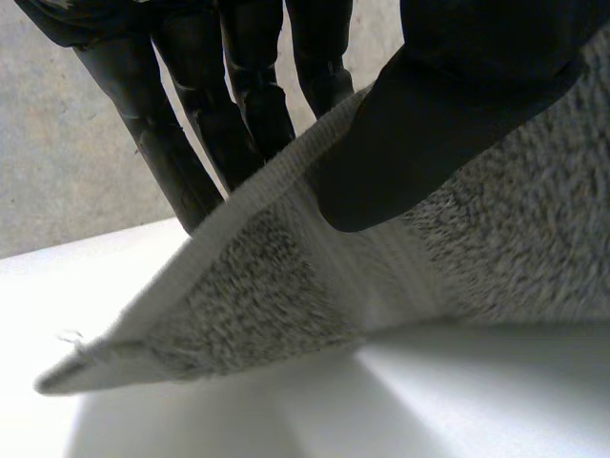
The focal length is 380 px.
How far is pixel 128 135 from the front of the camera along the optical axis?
494mm

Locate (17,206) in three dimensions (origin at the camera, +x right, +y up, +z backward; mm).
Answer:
(-358, 32, -461)

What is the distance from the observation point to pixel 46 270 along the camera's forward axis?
0.36 m

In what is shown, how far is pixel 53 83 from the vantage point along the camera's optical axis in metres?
0.45

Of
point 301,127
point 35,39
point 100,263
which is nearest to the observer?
point 100,263

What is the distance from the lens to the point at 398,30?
0.62 m

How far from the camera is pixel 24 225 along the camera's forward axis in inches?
18.37

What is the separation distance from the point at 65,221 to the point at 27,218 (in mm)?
41

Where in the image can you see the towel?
(516, 239)

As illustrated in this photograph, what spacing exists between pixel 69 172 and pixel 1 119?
8.8cm

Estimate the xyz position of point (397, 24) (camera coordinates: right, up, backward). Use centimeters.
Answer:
(15.4, 34.8, -62.1)

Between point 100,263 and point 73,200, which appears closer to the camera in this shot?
point 100,263

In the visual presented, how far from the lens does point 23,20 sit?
0.43 metres

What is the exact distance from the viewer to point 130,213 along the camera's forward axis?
0.51 metres

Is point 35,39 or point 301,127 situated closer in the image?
point 35,39

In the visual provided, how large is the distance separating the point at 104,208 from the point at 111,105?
13.5 cm

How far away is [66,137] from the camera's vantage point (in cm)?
46.7

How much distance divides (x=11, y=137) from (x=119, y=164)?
0.12m
